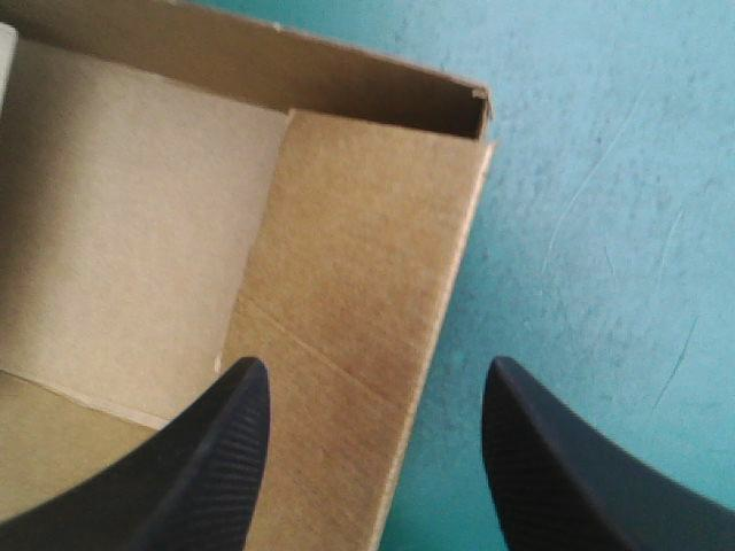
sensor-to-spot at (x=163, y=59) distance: 26 cm.
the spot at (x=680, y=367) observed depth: 26 cm.
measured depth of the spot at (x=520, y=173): 27 cm.
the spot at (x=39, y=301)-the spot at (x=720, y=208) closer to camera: The spot at (x=720, y=208).
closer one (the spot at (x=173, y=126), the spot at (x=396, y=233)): The spot at (x=396, y=233).
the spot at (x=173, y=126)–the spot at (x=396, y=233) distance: 17 cm.
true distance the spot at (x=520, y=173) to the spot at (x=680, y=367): 11 cm.
